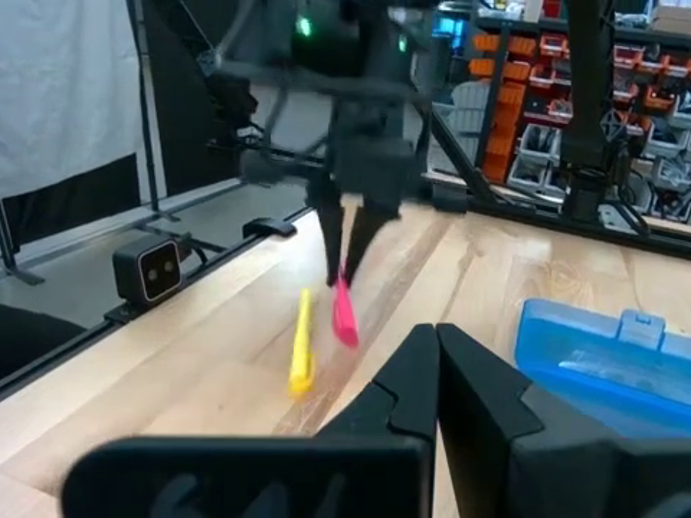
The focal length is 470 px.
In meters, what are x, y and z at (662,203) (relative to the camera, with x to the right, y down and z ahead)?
(1.316, -0.230, 1.813)

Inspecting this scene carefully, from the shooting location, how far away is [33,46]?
1.757 metres

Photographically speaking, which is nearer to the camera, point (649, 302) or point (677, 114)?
point (649, 302)

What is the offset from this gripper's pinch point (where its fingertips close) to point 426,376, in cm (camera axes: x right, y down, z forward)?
(-0.7, 0.0, -3.2)

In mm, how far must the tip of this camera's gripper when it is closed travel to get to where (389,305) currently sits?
327

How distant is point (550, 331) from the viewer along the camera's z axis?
40.4cm

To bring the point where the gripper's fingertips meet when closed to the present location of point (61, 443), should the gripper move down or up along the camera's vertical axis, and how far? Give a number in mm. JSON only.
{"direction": "down", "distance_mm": 86}

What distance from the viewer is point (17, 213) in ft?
6.121

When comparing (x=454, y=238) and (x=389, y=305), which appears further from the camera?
(x=454, y=238)

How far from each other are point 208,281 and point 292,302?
8.6 centimetres

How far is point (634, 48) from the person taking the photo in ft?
5.721

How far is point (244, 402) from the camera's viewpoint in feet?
1.028

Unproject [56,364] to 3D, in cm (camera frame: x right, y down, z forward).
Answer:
(-19.6, 7.2, 33.5)

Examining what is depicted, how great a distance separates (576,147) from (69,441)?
0.638 m

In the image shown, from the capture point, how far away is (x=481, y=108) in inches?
87.97

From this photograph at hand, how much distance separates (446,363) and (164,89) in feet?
8.428

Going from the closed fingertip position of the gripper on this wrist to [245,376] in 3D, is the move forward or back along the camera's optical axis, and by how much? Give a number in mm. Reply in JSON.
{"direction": "forward", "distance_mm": 229}

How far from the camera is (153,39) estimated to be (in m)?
2.205

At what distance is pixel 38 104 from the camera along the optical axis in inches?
71.74

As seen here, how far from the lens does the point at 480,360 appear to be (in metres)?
0.081

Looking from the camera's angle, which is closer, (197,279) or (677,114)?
(197,279)

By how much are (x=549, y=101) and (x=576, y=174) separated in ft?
5.203

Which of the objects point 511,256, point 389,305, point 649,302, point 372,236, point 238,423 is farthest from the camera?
point 511,256

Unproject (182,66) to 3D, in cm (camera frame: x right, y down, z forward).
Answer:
(-81.0, -96.1, 240.8)

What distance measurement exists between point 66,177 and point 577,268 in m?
2.067

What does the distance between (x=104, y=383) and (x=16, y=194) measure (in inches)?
74.14

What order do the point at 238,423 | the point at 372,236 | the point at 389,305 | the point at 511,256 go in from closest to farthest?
the point at 238,423 < the point at 372,236 < the point at 389,305 < the point at 511,256
